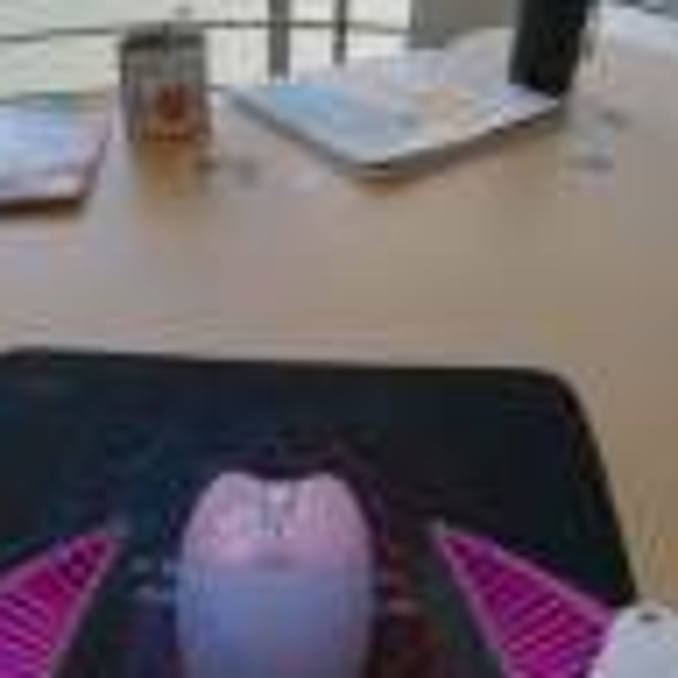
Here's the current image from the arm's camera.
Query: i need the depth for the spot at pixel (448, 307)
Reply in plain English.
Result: It's roughly 34.3 cm from the lens.
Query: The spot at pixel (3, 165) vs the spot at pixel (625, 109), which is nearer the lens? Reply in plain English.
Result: Going with the spot at pixel (3, 165).
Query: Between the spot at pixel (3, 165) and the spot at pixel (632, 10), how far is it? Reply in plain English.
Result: That's roughly 213.4 cm.
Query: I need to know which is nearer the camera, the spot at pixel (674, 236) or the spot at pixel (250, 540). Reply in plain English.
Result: The spot at pixel (250, 540) is nearer.
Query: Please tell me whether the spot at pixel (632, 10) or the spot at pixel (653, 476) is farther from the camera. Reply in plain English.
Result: The spot at pixel (632, 10) sits farther back.
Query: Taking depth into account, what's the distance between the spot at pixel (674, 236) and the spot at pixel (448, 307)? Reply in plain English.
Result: Somewhere around 23.0 cm.
